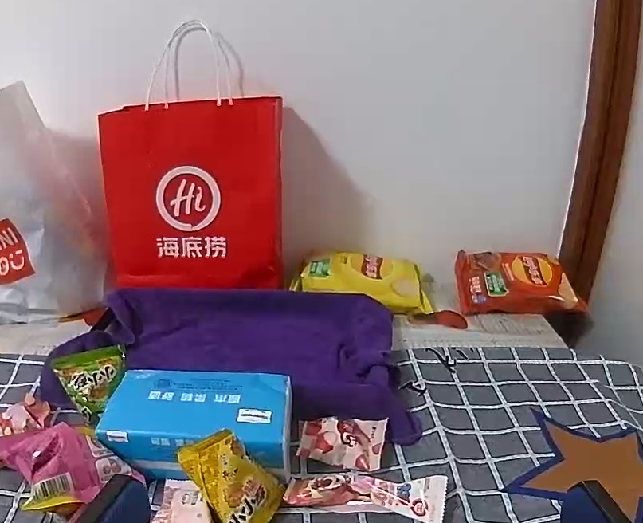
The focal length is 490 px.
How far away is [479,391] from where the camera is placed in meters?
0.49

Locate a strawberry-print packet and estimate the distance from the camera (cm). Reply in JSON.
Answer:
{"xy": [345, 439], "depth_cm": 39.0}

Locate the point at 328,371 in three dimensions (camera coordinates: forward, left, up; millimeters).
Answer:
(515, -7, -117)

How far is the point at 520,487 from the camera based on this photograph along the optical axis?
0.35 metres

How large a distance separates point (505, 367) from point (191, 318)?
392 mm

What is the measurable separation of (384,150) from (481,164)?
0.15 metres

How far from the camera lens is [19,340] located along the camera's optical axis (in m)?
0.57

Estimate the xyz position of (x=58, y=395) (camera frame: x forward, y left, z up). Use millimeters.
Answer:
(442, 275, -127)

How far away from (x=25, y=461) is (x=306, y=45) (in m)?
0.59

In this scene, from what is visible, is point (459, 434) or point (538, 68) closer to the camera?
point (459, 434)

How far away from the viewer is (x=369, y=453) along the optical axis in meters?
0.39

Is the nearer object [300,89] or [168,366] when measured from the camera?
[168,366]

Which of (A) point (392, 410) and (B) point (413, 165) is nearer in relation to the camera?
(A) point (392, 410)

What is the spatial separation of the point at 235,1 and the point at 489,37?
35.4 cm

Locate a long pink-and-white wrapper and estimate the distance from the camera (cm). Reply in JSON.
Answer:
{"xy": [369, 491], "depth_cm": 33.8}

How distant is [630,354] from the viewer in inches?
23.57

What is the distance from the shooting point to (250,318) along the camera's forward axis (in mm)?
617

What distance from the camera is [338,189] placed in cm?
71.7

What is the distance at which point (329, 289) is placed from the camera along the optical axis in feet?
2.12
